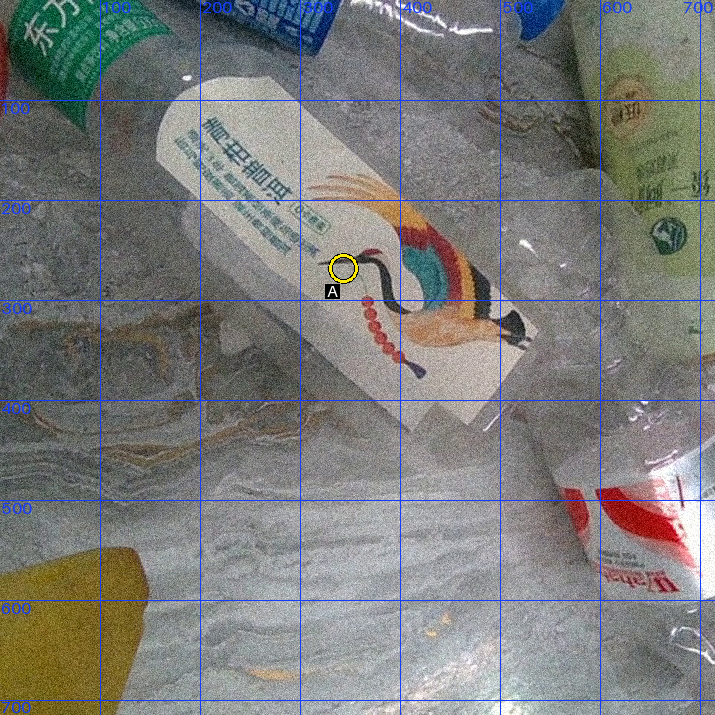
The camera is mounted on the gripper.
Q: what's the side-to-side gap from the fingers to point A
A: left: 24 mm
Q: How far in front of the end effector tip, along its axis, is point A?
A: 84 mm
